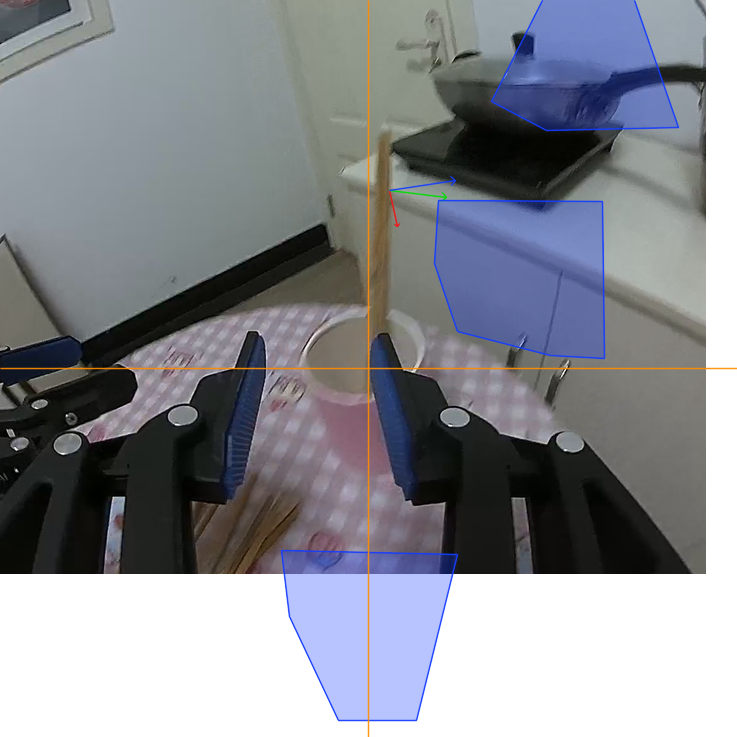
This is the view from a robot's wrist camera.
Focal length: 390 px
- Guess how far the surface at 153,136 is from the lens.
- About 128.8 centimetres
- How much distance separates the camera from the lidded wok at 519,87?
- About 40.2 centimetres
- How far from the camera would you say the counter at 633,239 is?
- About 34.6 centimetres
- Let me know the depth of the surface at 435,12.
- About 79.1 centimetres
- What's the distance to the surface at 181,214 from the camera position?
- About 149.0 centimetres
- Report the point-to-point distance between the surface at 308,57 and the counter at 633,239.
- About 136.6 centimetres
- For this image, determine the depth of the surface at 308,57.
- About 131.9 centimetres
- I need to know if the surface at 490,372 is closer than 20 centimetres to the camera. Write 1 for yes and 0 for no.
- 0
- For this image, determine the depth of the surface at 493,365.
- About 34.8 centimetres
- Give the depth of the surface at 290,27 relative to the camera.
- About 130.1 centimetres
